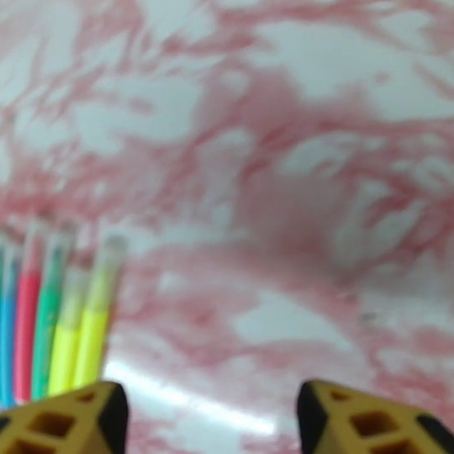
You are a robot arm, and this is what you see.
Q1. Which word, right or left, makes 'the yellow marker @ 66,335 is not to the ___ of the gripper' false from the camera's view?
A1. left

Q2. Between saying the yellow marker @ 66,335 is on the photo's right and saying it is on the photo's left, which is the mistake, the second or the first?
A2. the first

Q3. Using screen coordinates where y increases downward, is the dy needed to move a cursor from the yellow marker @ 66,335 to the yellow pen @ 111,254 negative or positive?
A3. negative

